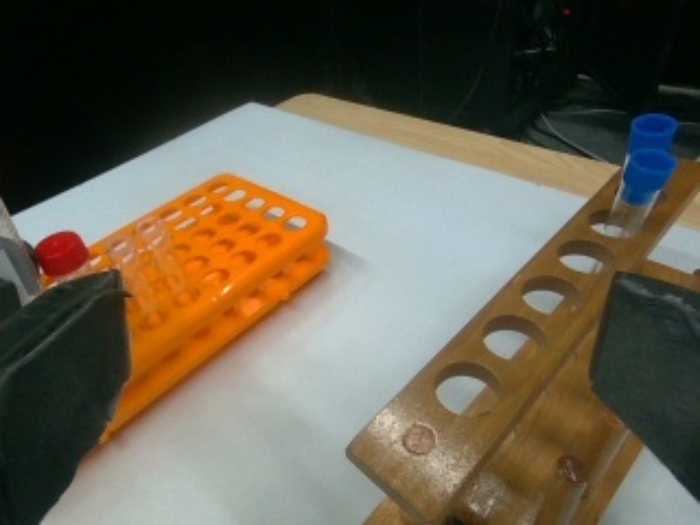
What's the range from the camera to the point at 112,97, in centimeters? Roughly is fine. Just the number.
104

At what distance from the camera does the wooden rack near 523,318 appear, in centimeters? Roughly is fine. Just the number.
19

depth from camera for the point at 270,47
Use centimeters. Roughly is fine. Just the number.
146

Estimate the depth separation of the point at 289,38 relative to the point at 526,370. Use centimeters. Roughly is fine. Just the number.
135

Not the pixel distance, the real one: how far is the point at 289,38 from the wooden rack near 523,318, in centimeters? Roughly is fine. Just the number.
155

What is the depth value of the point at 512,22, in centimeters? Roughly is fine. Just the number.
141

